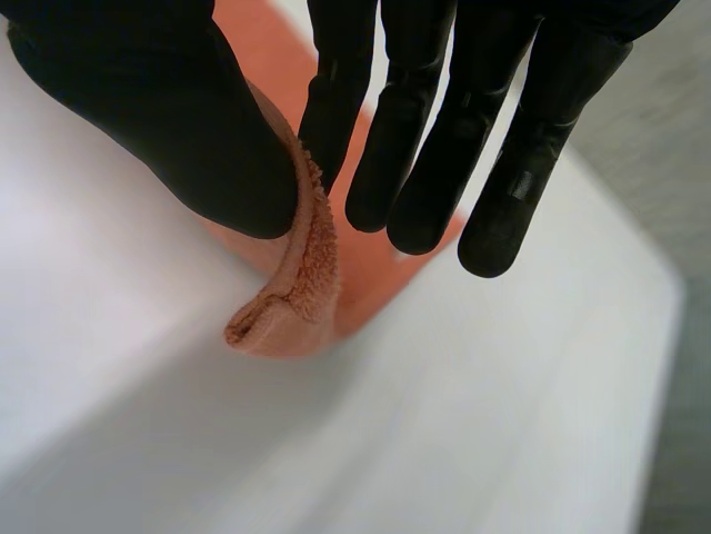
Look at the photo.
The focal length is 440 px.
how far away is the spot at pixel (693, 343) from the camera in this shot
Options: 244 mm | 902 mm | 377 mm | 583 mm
583 mm
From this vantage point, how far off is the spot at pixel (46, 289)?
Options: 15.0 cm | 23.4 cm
23.4 cm
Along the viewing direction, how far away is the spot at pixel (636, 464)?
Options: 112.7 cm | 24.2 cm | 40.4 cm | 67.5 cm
40.4 cm
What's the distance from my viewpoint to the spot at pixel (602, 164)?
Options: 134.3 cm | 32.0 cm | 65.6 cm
65.6 cm
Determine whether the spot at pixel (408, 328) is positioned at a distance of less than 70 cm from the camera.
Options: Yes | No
Yes
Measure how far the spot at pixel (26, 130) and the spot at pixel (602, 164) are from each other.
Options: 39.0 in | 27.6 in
27.6 in
